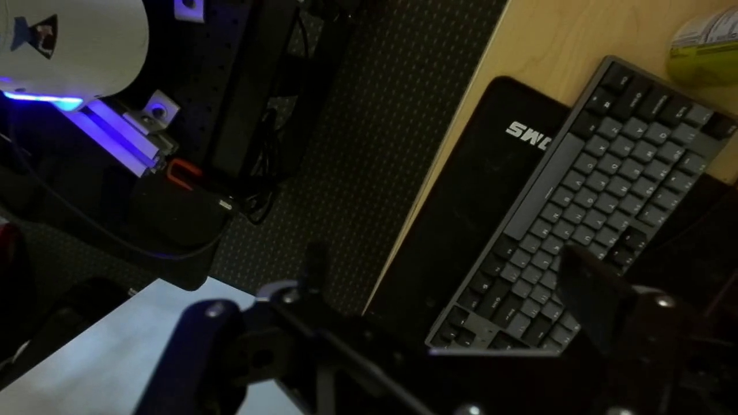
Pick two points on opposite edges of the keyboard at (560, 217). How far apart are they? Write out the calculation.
Real span ~ 12.9 cm
Edges: (521, 192), (632, 263)
Span in pixels = sqrt((632 - 521)**2 + (263 - 192)**2) = 132 px
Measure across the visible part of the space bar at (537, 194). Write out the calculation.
Real span ~ 11.6 cm
Edges: (510, 236), (577, 137)
Span in pixels = sqrt((577 - 510)**2 + (236 - 137)**2) = 120 px
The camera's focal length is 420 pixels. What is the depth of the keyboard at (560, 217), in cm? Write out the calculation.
Depth = focal length * real span / span in pixels = 420 * 12.9 / 132 = 41.0 cm
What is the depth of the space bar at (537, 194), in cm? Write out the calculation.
Depth = focal length * real span / span in pixels = 420 * 11.6 / 120 = 40.6 cm
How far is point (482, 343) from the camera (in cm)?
47.9
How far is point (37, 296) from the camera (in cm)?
153.0
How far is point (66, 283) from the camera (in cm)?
150.4
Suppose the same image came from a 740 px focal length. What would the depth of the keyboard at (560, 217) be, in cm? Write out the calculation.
Depth = focal length * real span / span in pixels = 740 * 12.9 / 132 = 72.3 cm
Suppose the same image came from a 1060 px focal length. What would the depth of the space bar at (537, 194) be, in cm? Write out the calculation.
Depth = focal length * real span / span in pixels = 1060 * 11.6 / 120 = 102.5 cm
